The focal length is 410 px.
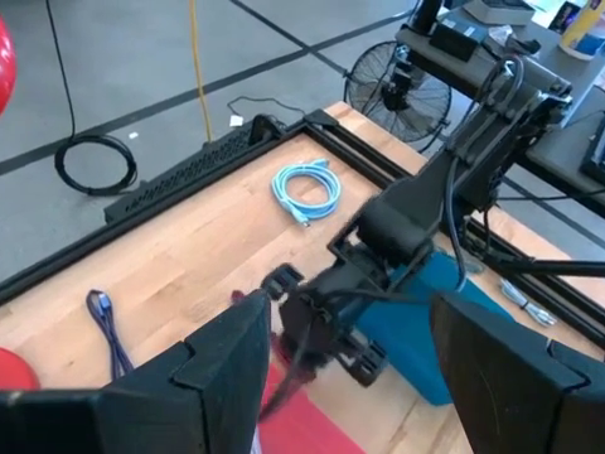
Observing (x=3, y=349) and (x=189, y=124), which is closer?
(x=3, y=349)

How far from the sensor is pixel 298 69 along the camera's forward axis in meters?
2.71

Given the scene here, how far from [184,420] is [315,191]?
749 mm

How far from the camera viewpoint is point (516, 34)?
1136mm

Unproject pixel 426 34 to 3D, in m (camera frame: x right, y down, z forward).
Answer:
(0.313, -0.484, 1.021)

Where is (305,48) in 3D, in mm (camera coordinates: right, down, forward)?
(23, -1271, 2913)

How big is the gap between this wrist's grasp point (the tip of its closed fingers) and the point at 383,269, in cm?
29.1

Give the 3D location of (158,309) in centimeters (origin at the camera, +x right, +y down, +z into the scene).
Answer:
(-20.3, 11.6, 57.5)

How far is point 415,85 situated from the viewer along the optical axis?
2.06m

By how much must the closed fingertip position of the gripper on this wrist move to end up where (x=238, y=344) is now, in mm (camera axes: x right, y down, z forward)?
(-24, 2, -33)

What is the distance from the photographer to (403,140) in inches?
83.92

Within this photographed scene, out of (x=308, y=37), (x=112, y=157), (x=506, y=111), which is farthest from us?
(x=308, y=37)

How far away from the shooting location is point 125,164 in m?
1.79

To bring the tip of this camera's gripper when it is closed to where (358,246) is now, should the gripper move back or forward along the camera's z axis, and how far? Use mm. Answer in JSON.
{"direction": "forward", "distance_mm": 293}

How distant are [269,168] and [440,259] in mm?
364

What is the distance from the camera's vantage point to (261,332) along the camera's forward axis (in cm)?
9.3

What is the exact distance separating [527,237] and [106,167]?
162.9 cm

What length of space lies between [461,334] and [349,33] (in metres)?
3.50

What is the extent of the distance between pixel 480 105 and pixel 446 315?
14.74 inches

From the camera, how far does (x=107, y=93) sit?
6.976ft

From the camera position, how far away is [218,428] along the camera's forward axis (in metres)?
0.07

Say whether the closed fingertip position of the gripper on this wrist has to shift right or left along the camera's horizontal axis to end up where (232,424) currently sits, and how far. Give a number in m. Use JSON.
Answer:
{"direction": "left", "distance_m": 0.025}

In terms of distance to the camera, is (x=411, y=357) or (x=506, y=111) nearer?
(x=506, y=111)

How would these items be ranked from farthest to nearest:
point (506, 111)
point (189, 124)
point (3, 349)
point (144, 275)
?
point (189, 124) → point (144, 275) → point (3, 349) → point (506, 111)

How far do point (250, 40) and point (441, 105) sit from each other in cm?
141.8

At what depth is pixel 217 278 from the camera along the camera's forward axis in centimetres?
62.8

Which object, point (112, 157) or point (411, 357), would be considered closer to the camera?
point (411, 357)
